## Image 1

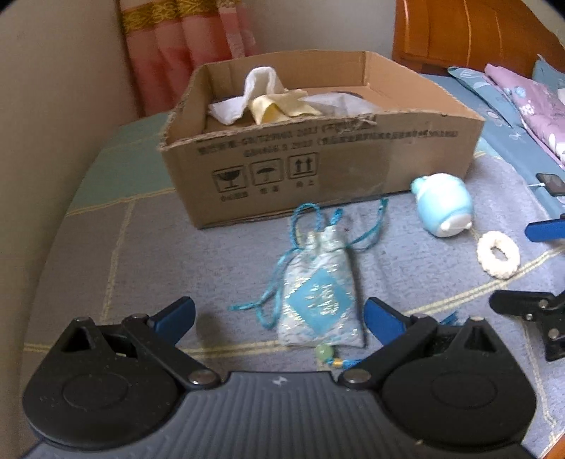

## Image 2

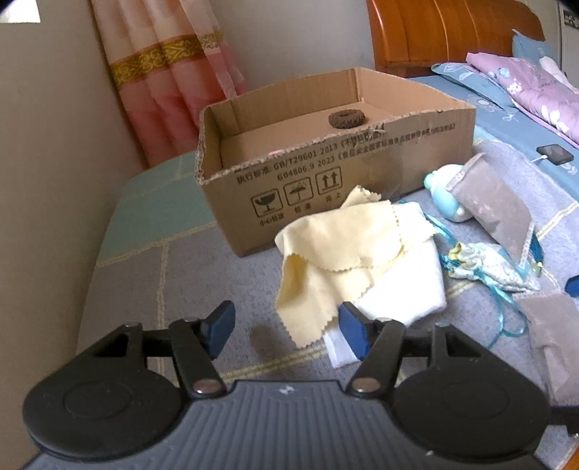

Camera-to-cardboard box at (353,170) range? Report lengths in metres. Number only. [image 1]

0.18

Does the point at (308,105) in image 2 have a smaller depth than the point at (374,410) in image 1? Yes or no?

no

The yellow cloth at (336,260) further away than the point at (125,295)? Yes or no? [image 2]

no

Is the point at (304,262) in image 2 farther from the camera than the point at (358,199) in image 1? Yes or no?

no

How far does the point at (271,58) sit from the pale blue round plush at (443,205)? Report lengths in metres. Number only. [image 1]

0.30

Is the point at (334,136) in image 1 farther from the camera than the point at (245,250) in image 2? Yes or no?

no

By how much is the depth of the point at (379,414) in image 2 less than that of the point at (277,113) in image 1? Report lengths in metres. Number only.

0.19

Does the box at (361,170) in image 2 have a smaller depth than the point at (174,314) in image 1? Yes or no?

no

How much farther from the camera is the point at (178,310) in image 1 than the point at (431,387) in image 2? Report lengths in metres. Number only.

0.06

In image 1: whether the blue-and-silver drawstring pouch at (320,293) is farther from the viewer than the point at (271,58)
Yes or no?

no

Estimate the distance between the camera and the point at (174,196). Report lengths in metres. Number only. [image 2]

0.32

